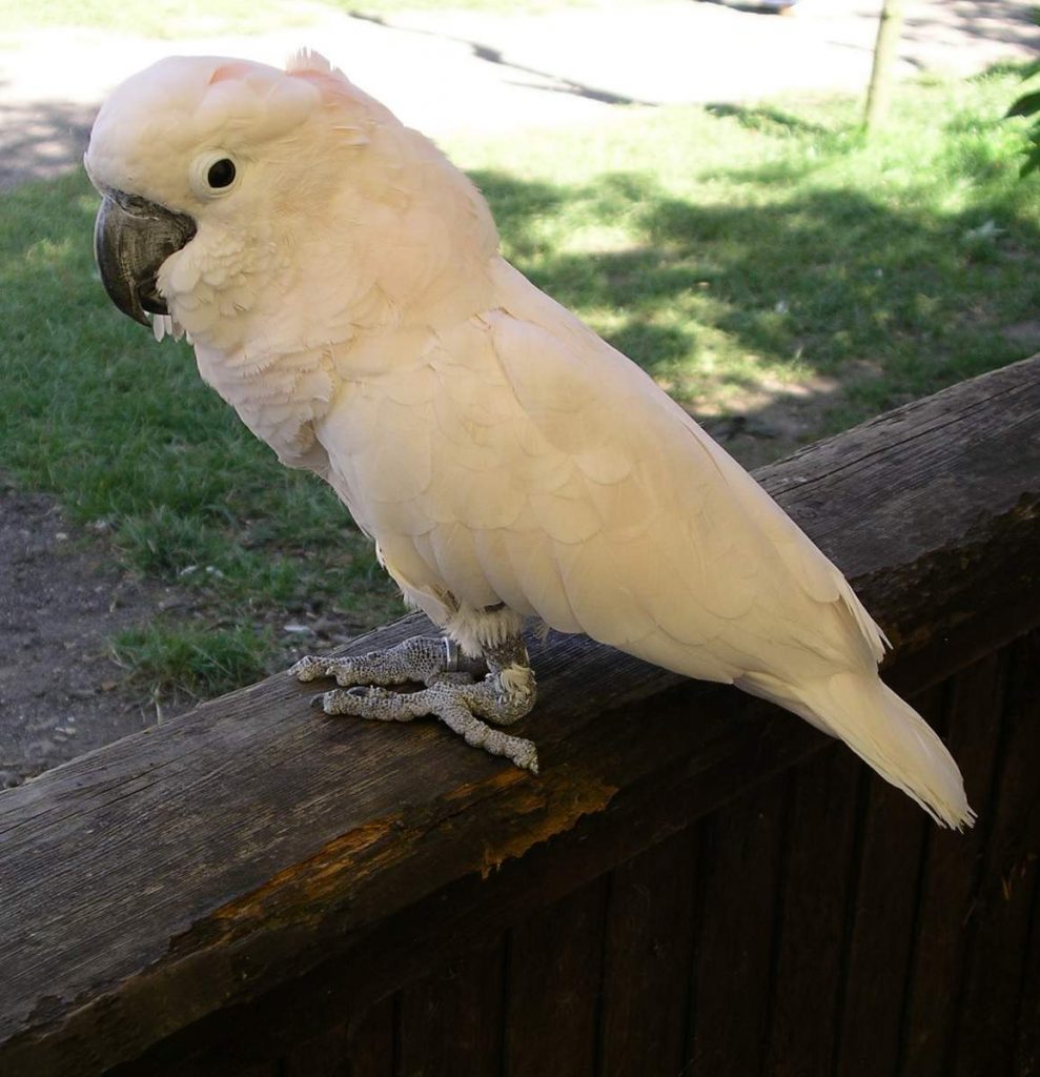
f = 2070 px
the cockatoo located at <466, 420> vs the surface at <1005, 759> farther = The surface at <1005, 759>
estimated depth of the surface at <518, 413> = 832 mm
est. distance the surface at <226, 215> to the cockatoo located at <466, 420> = 124 mm
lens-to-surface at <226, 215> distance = 815 mm
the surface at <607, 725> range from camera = 826 mm
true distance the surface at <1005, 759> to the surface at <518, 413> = 324 mm
